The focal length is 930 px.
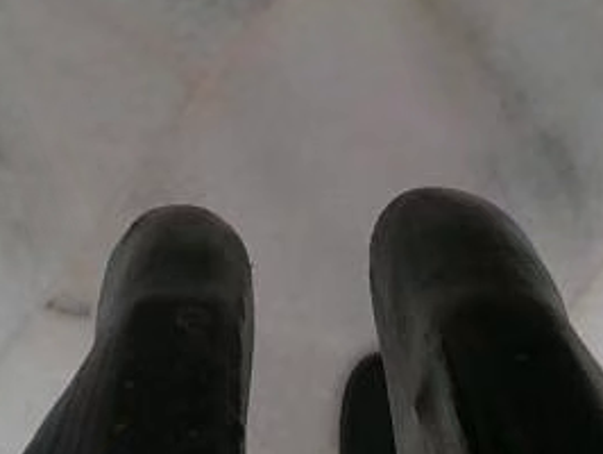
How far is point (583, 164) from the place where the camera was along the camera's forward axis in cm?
67.1

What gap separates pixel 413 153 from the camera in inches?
25.89

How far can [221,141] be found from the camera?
0.645m

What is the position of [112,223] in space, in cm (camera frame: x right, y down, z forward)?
(-13.2, -0.2, 63.7)

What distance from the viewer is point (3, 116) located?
0.636m

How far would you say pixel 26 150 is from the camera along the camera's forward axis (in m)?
0.636

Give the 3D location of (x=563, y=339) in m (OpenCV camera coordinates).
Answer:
(0.021, 0.009, 0.075)

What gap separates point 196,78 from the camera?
0.646 m

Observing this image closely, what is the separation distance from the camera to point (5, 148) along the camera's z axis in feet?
2.084

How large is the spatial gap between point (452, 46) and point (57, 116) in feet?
0.930

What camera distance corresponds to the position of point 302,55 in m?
0.653

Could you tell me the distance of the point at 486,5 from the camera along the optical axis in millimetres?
670

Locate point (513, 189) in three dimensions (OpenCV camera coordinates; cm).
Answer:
(14.9, -2.7, 66.6)
